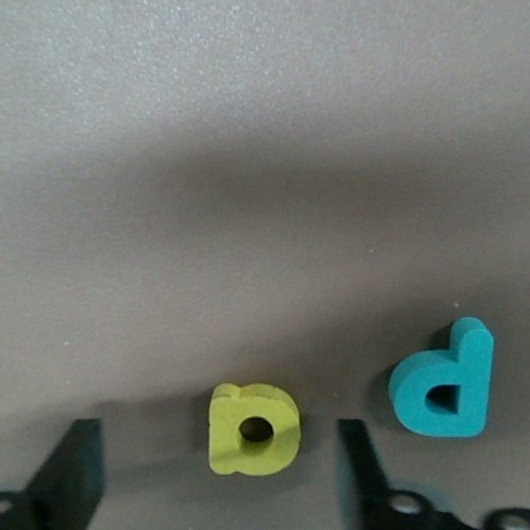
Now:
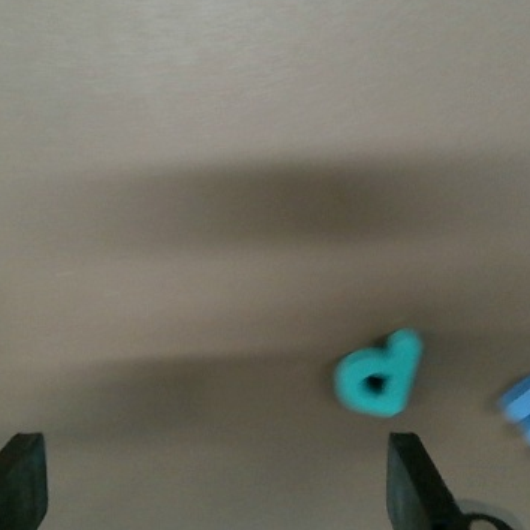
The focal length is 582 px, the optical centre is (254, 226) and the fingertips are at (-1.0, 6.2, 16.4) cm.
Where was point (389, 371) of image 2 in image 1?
[459, 377]
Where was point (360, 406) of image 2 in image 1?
[431, 428]
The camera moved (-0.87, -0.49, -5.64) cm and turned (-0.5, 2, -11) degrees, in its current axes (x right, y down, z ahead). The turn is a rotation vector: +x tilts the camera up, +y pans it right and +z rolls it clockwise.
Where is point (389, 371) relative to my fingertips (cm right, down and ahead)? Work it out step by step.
Match in image 1: (459, 377)
Lens distortion: small
Corrected for the turn = (459, 377) rotated by (0.5, -2, 11) degrees = (405, 404)
Shift in y = 404 - 371 = 33 px
Pixels from centre = 404 - 226 = 178 px
Depth = (focal length * move down - pixels from centre * move ahead) / shift = (582 * (-0.49) - 178 * (-5.64)) / 33 = (-285.18 - (-1003.92)) / 33 = 718.74 / 33 = 21.8 cm
Right of the camera = (x - centre x) * depth / focal length = (389 - 254) * 21.8 / 582 = 5.1 cm
Down from the camera = (y - centre y) * depth / focal length = (371 - 226) * 21.8 / 582 = 5.4 cm
From the fingertips = (right, down, depth) - fingertips = (5.1, 5.4, 21.8) - (-1.0, 6.2, 16.4) = (6.1, -0.8, 5.4) cm
Between the fingers? no
